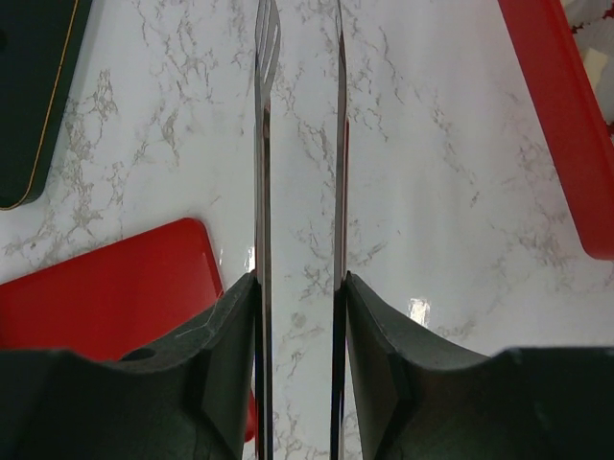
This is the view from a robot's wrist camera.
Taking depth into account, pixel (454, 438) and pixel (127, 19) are 44.1 centimeters apart.
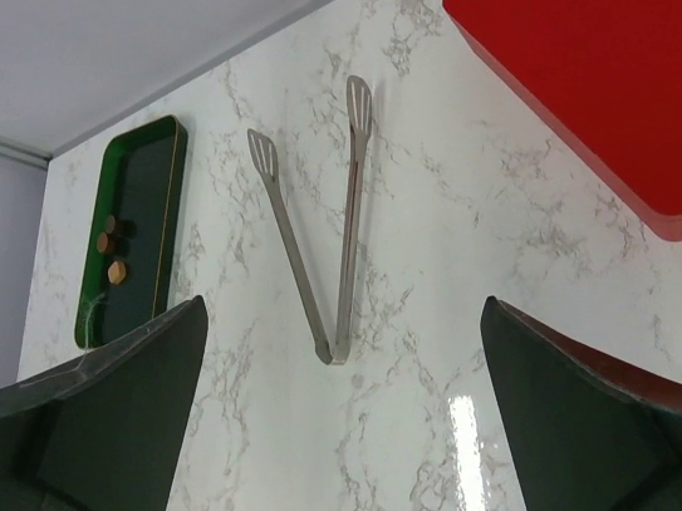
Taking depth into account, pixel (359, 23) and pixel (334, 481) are 45.7 centimeters apart.
